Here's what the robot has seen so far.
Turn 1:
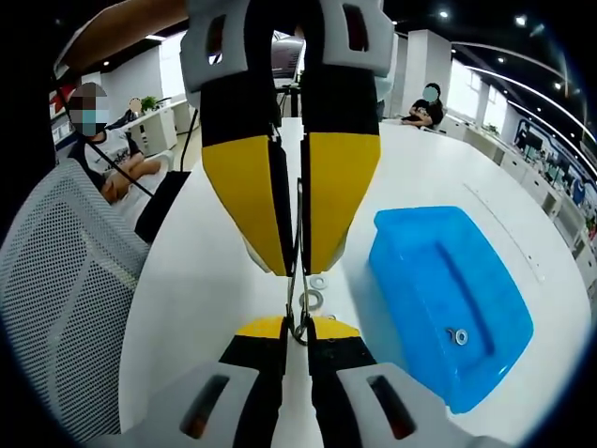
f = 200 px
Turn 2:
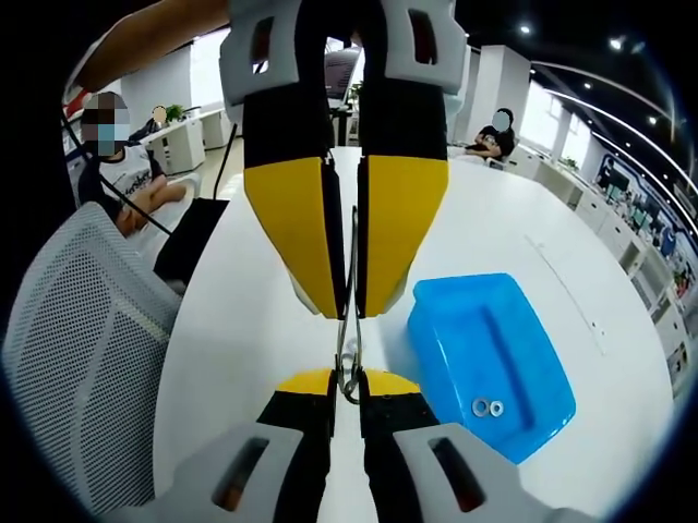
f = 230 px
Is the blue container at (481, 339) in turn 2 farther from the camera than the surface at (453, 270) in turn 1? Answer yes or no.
Yes.

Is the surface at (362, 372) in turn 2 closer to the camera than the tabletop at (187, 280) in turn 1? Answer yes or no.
Yes.

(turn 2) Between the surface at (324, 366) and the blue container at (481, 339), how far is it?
16.0 centimeters.

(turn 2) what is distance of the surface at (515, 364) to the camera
17.6 centimeters.

